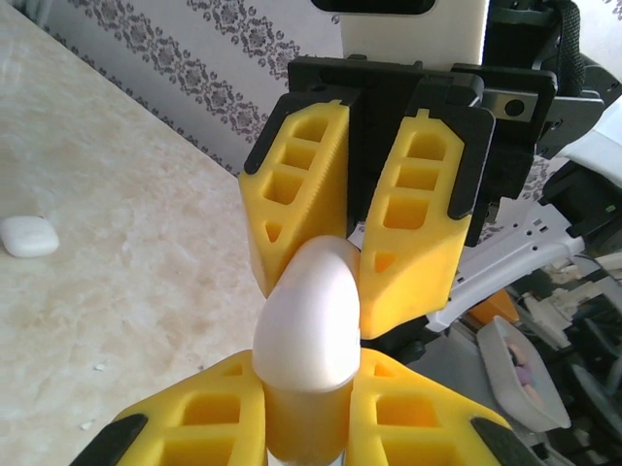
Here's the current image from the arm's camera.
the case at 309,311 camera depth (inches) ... 2.9
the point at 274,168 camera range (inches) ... 4.6
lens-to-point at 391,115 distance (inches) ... 5.4
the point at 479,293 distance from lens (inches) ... 17.7
